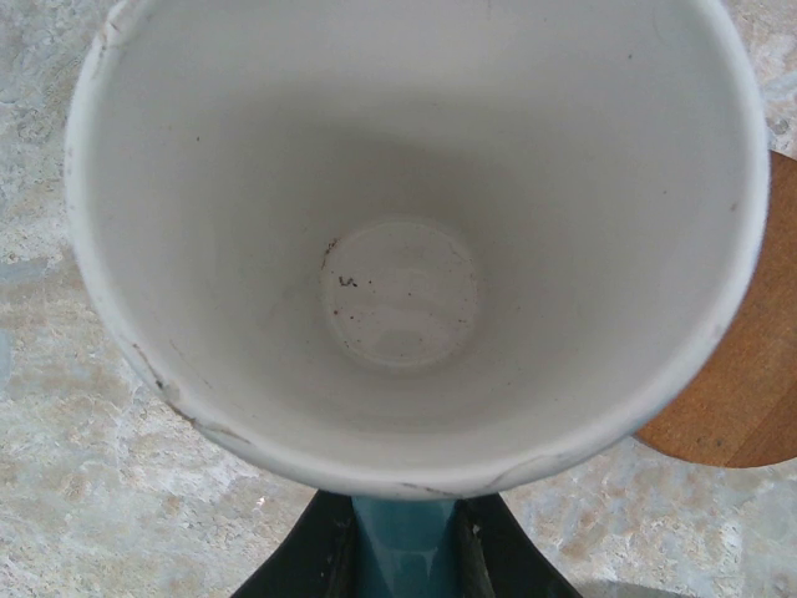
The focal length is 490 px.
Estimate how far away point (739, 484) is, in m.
0.166
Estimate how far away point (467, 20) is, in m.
0.085
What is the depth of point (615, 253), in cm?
8.1
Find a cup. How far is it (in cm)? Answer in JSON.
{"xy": [416, 248], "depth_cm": 15.8}
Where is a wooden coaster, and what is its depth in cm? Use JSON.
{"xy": [735, 417], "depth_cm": 15.7}
